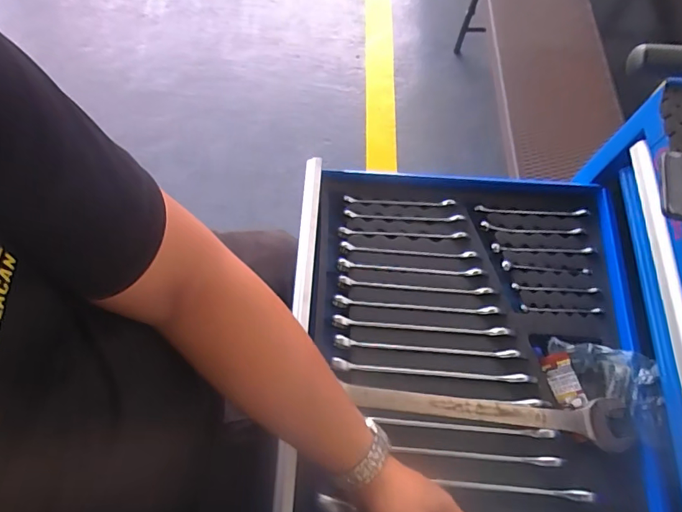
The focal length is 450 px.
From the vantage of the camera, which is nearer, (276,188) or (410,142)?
(276,188)

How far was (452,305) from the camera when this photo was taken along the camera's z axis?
0.576 m

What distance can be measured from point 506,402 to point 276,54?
1.768 m

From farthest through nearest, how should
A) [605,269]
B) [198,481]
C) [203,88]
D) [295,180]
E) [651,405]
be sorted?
[203,88]
[295,180]
[605,269]
[651,405]
[198,481]

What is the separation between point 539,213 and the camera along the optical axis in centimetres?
62.4

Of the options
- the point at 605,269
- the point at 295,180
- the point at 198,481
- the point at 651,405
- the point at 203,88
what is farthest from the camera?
the point at 203,88

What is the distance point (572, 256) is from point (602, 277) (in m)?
0.043

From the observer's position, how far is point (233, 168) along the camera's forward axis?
1695 millimetres

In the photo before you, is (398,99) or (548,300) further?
(398,99)

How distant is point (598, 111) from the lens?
1.346m

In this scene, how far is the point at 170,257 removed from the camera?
12.22 inches

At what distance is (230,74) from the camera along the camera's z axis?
1.824m

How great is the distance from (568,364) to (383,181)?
32.7cm

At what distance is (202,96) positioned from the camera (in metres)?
1.782

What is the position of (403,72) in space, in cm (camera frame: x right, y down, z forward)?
(25.0, -74.6, 185.1)

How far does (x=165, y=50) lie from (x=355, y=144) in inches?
38.26

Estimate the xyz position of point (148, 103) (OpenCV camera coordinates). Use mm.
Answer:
(-774, -613, 1784)

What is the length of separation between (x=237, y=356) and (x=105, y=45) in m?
2.038

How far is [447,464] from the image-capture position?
1.660 feet

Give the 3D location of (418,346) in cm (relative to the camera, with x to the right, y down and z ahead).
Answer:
(9.3, 11.1, 55.7)

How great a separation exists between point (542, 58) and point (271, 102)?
3.097ft

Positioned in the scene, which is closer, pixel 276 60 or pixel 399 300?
pixel 399 300

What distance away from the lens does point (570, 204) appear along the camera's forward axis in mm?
621
